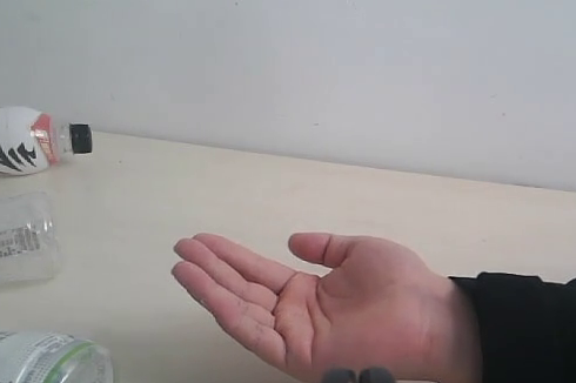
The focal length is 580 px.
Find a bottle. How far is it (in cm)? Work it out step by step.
Position in the image: (22, 140)
Edges: (35, 111), (35, 172)
Apparent size = 172 - 111 = 61 px
Real size: about 6.3 cm
Distance = focal length * real size / apparent size = 580 * 6.3 / 61 = 59.9 cm
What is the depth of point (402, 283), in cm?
28.8
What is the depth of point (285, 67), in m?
0.665
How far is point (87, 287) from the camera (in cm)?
45.6
